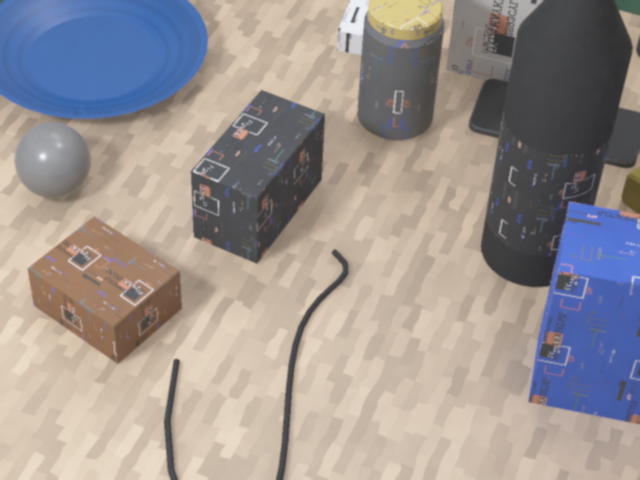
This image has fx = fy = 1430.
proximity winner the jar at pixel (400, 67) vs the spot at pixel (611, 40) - the spot at pixel (611, 40)
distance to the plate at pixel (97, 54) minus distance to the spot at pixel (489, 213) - 0.20 m
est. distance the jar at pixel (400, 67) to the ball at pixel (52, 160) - 0.32 m
